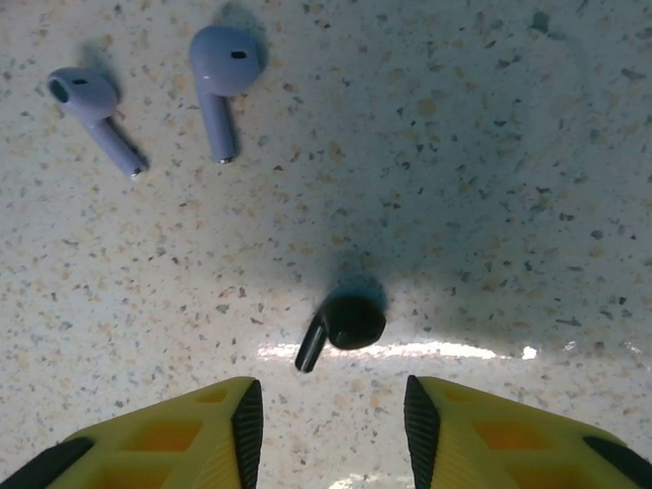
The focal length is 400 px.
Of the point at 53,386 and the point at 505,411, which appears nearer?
the point at 505,411

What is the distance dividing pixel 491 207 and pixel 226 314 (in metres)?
0.083

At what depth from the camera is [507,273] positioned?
3.85 inches

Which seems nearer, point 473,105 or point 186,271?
point 473,105

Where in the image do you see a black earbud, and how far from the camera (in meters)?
(344, 322), 0.105 meters

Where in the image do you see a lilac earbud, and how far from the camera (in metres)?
(222, 59), 0.091 metres

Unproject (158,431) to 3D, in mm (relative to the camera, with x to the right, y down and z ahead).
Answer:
(-30, 32, 70)

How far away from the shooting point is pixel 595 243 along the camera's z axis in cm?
9.0

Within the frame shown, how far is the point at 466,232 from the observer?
0.321 feet

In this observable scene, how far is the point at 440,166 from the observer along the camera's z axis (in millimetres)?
95

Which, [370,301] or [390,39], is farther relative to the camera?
[370,301]

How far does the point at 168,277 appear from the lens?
0.128 metres

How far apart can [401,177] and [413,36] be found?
0.031m

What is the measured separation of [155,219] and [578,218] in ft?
0.378

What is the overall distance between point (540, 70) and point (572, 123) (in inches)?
0.52

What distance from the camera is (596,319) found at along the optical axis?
0.095 meters

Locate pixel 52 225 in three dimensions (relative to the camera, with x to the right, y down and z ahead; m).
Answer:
(-0.095, -0.008, 0.136)

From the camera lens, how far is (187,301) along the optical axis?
129 mm

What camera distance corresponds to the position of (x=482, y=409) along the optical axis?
71 millimetres
